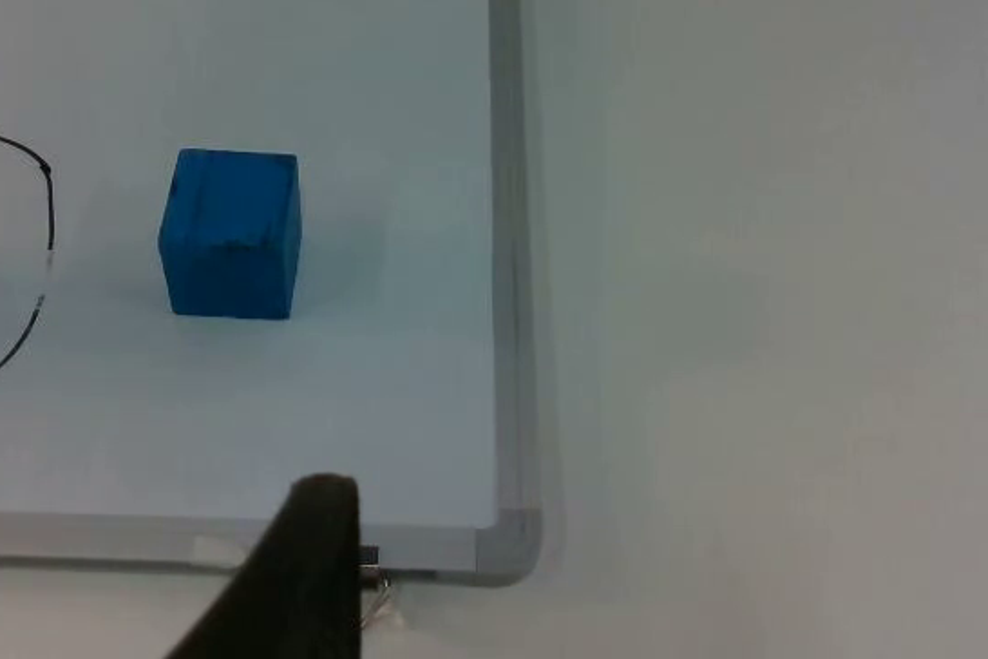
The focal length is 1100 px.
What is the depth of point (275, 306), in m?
0.457
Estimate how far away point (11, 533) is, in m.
0.406
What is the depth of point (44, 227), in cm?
49.7
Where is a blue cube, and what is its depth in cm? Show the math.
Pixel: (232, 234)
Edges: (225, 316), (234, 151)
Size in the image = √((234 − 225)² + (316 − 151)²) = 165 px
Actual size ≈ 6.9 cm
Depth = focal length × actual size ÷ size in the image = 1100 × 6.9 ÷ 165 = 46.0 cm
